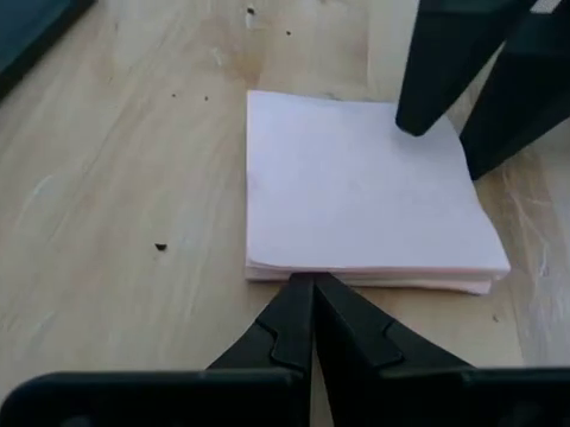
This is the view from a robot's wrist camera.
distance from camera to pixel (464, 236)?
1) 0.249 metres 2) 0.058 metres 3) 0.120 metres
3)
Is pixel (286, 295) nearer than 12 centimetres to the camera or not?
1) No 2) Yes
2)
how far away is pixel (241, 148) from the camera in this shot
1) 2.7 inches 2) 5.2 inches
2)
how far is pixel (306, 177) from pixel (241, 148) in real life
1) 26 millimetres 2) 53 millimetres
1)
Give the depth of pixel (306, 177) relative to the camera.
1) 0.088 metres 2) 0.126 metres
2)
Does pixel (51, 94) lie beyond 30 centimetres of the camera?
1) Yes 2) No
2)
